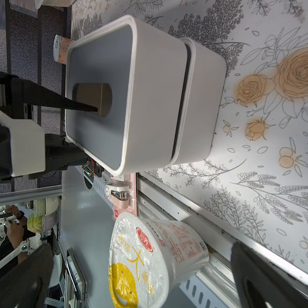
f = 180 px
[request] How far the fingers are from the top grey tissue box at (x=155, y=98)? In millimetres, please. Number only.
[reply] 107
